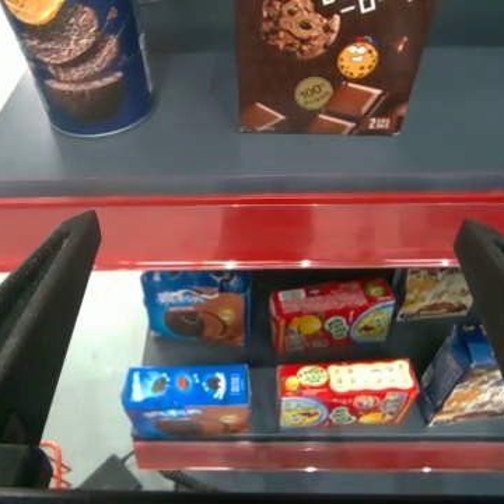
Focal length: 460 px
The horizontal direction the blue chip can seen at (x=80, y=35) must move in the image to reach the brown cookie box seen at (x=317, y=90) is right.
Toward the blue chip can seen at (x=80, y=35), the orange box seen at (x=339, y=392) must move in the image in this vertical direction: up.
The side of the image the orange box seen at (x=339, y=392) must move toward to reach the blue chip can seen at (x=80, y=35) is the left.
